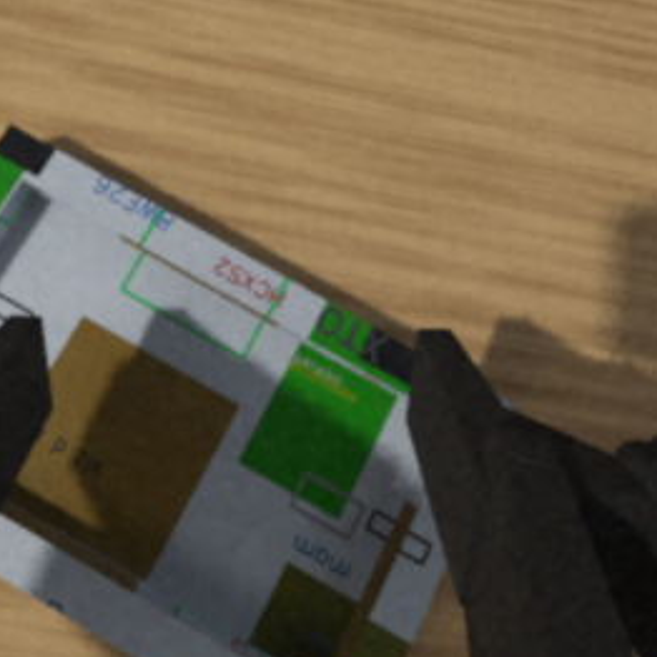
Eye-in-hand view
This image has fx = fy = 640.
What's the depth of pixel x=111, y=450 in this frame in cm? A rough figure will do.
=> 12
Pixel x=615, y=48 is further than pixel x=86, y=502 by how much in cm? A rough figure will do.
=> 3
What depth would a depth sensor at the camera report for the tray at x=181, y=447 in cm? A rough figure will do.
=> 12
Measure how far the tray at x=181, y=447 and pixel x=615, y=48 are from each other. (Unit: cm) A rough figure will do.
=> 13
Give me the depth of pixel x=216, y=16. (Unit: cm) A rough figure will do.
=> 13
